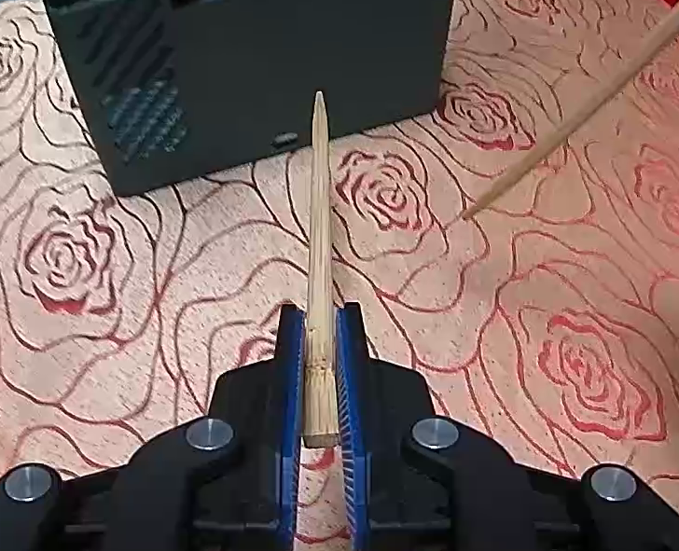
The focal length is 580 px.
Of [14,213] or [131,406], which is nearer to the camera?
[131,406]

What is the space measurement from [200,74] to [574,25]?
0.326 m

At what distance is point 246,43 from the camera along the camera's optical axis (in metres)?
0.256

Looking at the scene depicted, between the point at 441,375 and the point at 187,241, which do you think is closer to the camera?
the point at 441,375

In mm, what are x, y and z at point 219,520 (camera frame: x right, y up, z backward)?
(-15, -34, -72)

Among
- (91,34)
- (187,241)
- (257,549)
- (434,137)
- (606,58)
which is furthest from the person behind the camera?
(606,58)

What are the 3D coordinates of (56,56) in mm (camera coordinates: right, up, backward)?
(-223, 166, -387)

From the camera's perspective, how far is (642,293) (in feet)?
0.924

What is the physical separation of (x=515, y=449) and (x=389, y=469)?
180 millimetres

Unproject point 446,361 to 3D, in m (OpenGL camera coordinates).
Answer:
(0.049, -0.041, -0.263)

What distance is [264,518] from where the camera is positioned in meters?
0.072

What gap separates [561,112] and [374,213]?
15.9 centimetres

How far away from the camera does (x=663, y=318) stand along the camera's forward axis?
0.895 feet

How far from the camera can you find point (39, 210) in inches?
11.96

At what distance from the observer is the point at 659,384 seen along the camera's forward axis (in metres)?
0.253

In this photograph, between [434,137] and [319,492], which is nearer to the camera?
[319,492]

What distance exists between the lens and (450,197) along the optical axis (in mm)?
316

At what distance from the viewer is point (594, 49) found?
0.400m

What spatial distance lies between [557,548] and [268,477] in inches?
1.67

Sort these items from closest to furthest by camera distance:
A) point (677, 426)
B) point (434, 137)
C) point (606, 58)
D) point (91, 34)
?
point (91, 34) < point (677, 426) < point (434, 137) < point (606, 58)

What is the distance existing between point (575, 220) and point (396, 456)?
26.4 centimetres

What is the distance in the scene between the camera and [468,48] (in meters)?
0.393

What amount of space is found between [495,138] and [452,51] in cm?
9.2
